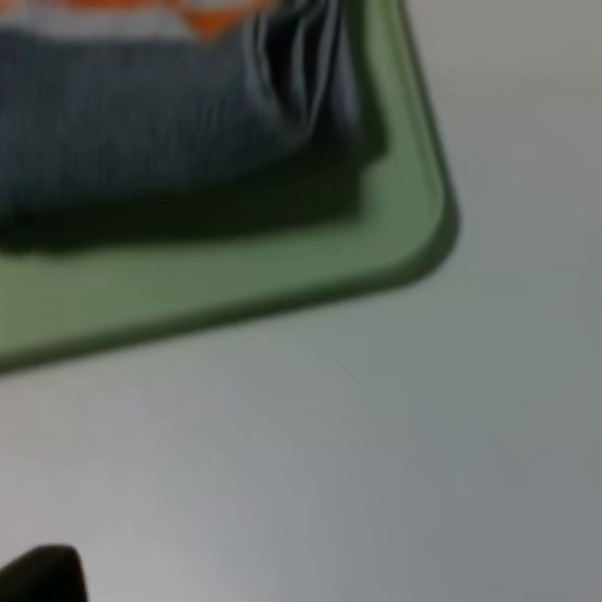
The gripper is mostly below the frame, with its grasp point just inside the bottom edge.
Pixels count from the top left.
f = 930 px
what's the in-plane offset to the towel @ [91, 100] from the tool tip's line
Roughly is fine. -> Move 133 mm left and 31 mm up.
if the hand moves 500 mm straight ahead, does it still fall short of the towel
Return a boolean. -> False
